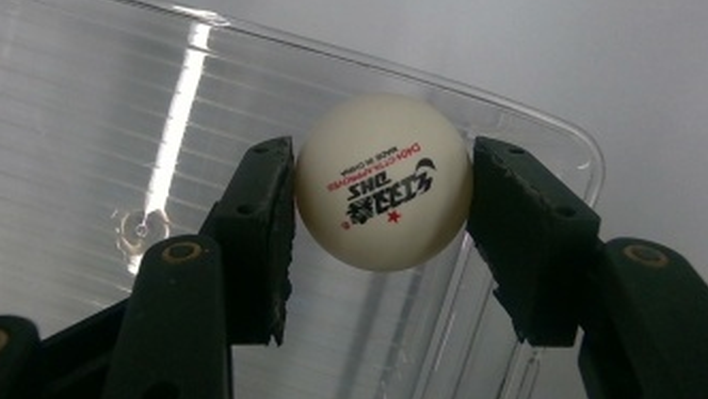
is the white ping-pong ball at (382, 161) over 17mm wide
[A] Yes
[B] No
[A]
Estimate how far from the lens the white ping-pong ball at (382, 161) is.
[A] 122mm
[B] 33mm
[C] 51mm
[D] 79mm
[D]
